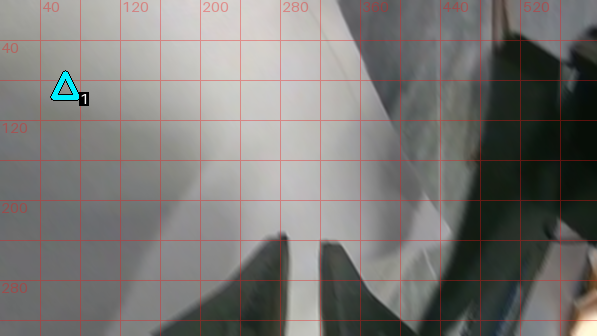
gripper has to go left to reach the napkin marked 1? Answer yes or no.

yes

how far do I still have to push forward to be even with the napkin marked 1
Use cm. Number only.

2.5

